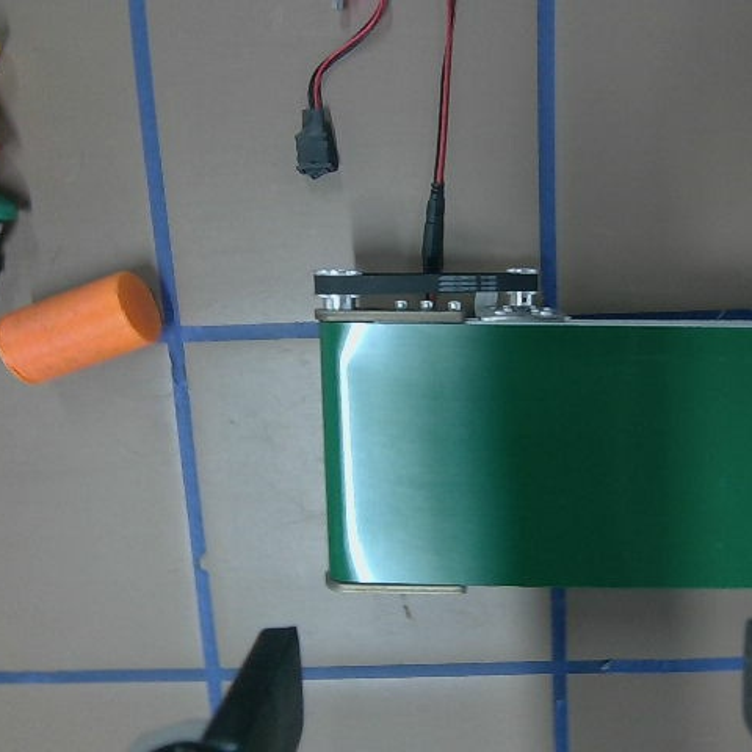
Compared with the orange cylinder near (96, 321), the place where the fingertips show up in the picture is lower.
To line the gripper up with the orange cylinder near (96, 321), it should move 23 cm left and 6 cm up.
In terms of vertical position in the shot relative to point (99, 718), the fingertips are further up.
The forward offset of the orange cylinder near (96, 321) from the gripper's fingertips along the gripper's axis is 27 cm.
